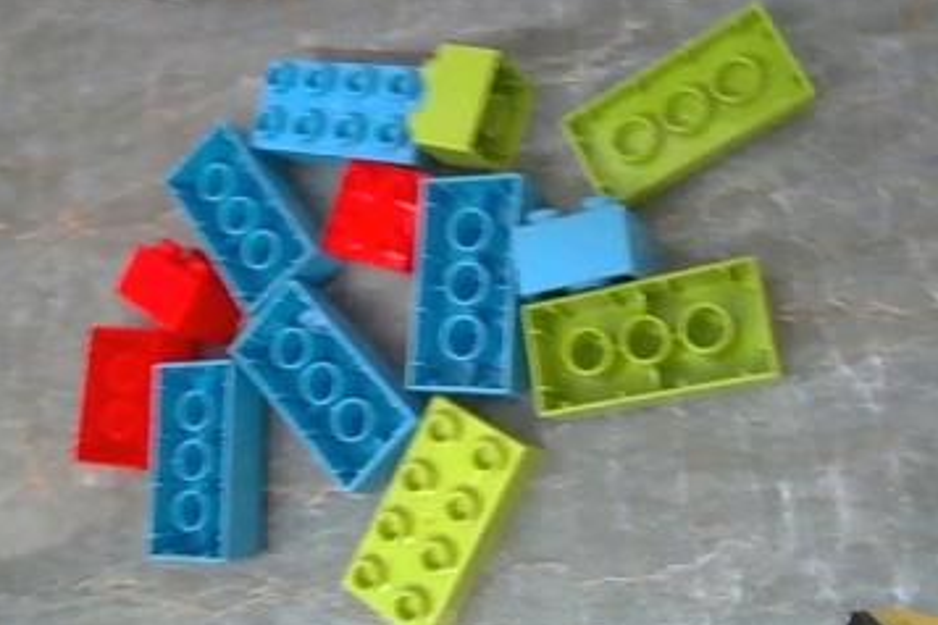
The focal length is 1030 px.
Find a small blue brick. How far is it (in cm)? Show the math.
Pixel: (211, 413)
Edges: (208, 361), (208, 560)
Size in pixels = 560 − 361 = 199 px
Physical size ≈ 6.5 cm
Distance = focal length × physical size ÷ size in pixels = 1030 × 6.5 ÷ 199 = 33.6 cm
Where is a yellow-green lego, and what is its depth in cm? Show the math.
Pixel: (450, 502)
Edges: (388, 617), (488, 426)
Size in pixels = √((488 − 388)² + (617 − 426)²) = 216 px
Physical size ≈ 6.1 cm
Distance = focal length × physical size ÷ size in pixels = 1030 × 6.1 ÷ 216 = 29.1 cm
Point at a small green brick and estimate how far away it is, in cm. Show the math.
Pixel: (737, 82)
Edges: (586, 169), (790, 49)
Size in pixels = √((790 − 586)² + (169 − 49)²) = 237 px
Physical size ≈ 6.5 cm
Distance = focal length × physical size ÷ size in pixels = 1030 × 6.5 ÷ 237 = 28.2 cm
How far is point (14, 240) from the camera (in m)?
0.422
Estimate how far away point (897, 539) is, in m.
0.256
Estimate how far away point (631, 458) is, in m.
0.290
